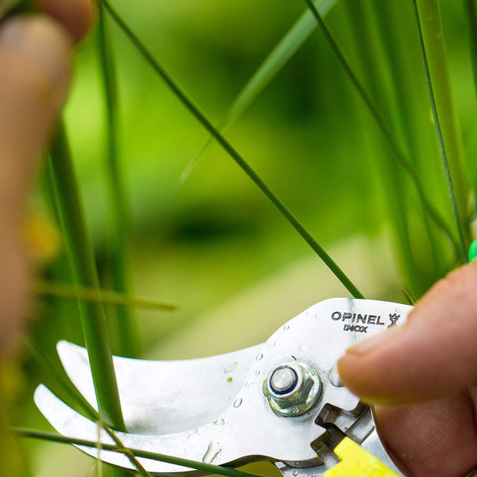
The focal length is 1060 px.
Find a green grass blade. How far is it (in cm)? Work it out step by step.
Position in the image: (85, 280)
Opposite edges: (59, 126), (115, 428)
Size in the image = √((115 - 59)² + (428 - 126)²) = 307 px
True size ≈ 6.5 cm
Distance from the camera = focal length · true size / size in the image = 1060 · 6.5 / 307 = 22.4 cm
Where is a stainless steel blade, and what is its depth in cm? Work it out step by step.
Position in the image: (245, 405)
Opposite edges: (88, 453), (409, 311)
Size in the image = √((409 - 88)² + (453 - 311)²) = 351 px
True size ≈ 8.6 cm
Distance from the camera = focal length · true size / size in the image = 1060 · 8.6 / 351 = 26.0 cm
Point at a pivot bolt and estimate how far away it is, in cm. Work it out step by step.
Position in the image: (292, 388)
Opposite edges: (269, 402), (317, 373)
Size in the image = √((317 - 269)² + (402 - 373)²) = 56 px
True size ≈ 1.4 cm
Distance from the camera = focal length · true size / size in the image = 1060 · 1.4 / 56 = 26.5 cm
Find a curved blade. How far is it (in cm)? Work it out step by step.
Position in the image: (165, 387)
Opposite edges: (71, 380), (239, 388)
Size in the image = √((239 - 71)² + (388 - 380)²) = 168 px
True size ≈ 4.3 cm
Distance from the camera = focal length · true size / size in the image = 1060 · 4.3 / 168 = 27.1 cm
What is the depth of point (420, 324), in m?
0.240
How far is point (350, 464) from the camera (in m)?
0.245
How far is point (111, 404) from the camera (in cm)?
24.1
